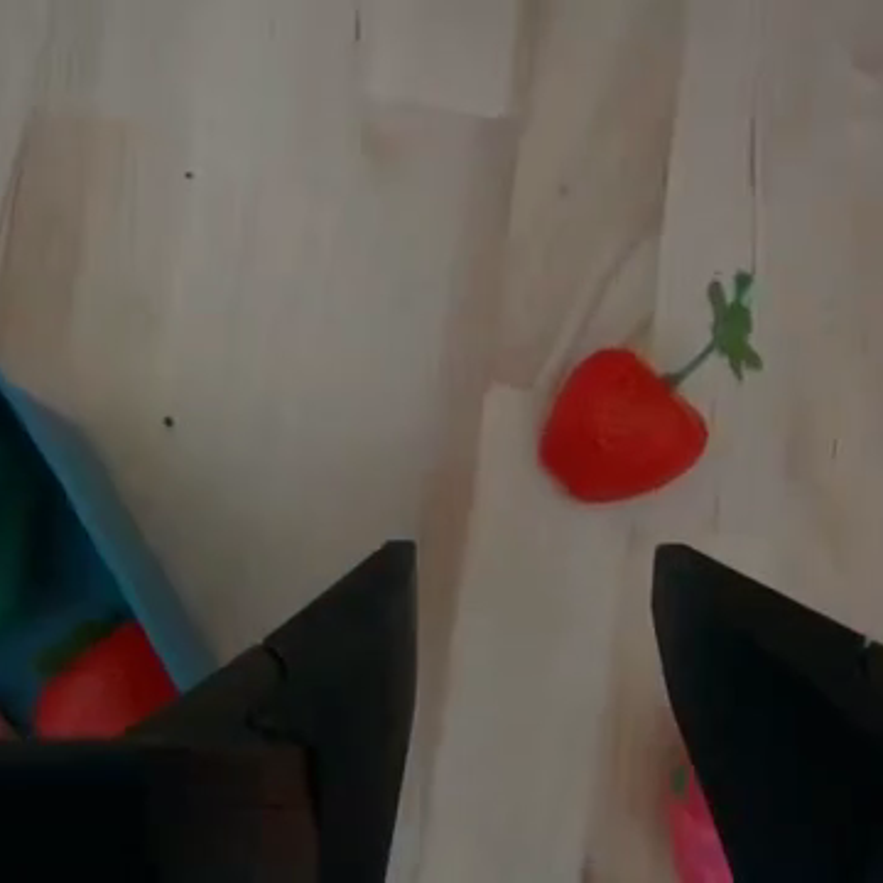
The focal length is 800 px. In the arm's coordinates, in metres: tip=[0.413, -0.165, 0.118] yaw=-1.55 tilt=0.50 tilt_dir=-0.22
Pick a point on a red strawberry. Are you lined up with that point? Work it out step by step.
Red strawberry: at (621, 423)
Going straight down, the gripper lands at: (448, 574)
Gap right in the picture ≈ 0.041 m
Gap up in the picture ≈ 0.038 m
Picture right, in the arm's axes = (cos(yaw), sin(yaw)) = (cos(-1.55), sin(-1.55)) = (0.021, -1.000)
Picture up, in the arm's axes = (-sin(yaw), cos(yaw)) = (1.000, 0.021)
Move = gap right × picture right + gap up × picture up = 0.041 × (0.021, -1.000) + 0.038 × (1.000, 0.021) = (0.039, -0.040) m
New position = tip + move = (0.413, -0.165) + (0.039, -0.040) = (0.452, -0.205) m
Length of the move = √(0.039² + (-0.040)²) = 0.056 m
Lined up (within 0.02 m)? 0.056 ≥ 0.02, so no
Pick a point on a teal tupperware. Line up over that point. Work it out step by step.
Teal tupperware: at (136, 582)
Going straight down, the gripper lands at: (448, 574)
Gap right in the picture ≈ -0.073 m
Gap up in the picture ≈ 0.000 m
Picture right, in the arm's axes = (cos(yaw), sin(yaw)) = (cos(-1.55), sin(-1.55)) = (0.021, -1.000)
Picture up, in the arm's axes = (-sin(yaw), cos(yaw)) = (1.000, 0.021)
Move = gap right × picture right + gap up × picture up = -0.073 × (0.021, -1.000) + 0.000 × (1.000, 0.021) = (-0.002, 0.073) m
New position = tip + move = (0.413, -0.165) + (-0.002, 0.073) = (0.411, -0.092) m
Length of the move = √((-0.002)² + 0.073²) = 0.073 m
Lined up to begin with (within 0.02 m)? 0.073 ≥ 0.02, so no
